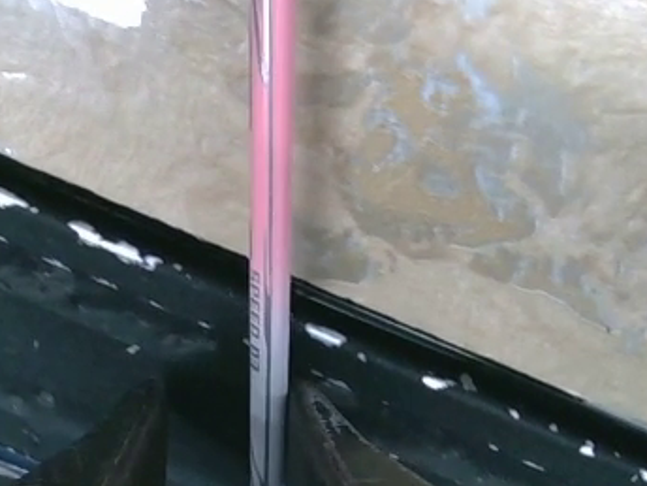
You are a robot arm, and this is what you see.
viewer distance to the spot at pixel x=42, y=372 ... 5.9 inches.
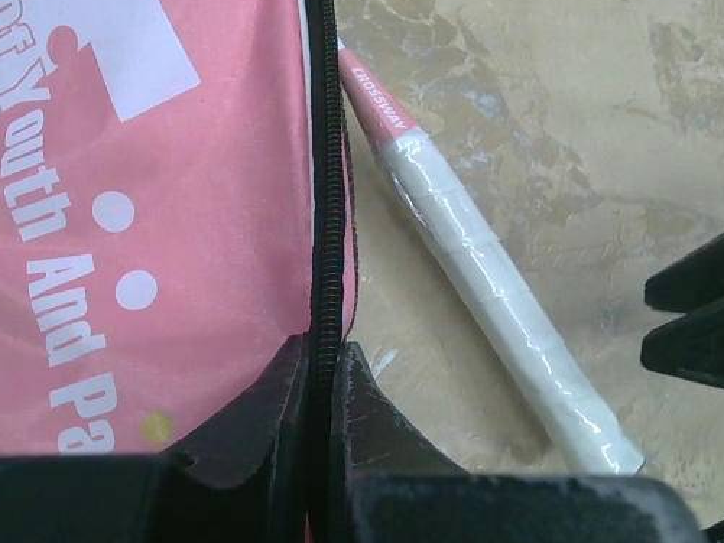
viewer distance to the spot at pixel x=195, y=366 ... 6.2 inches.
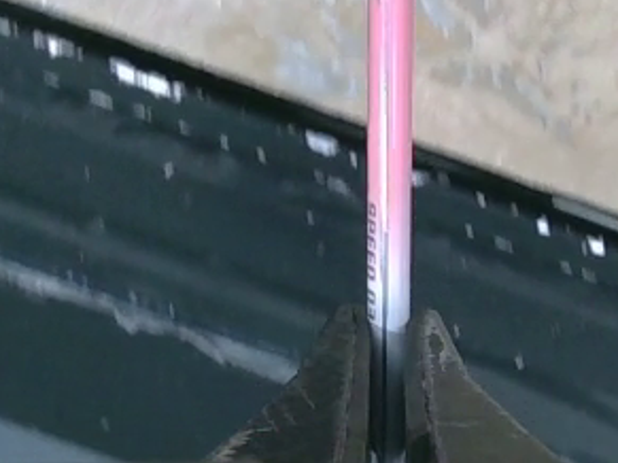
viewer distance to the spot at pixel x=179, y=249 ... 8.6 inches.
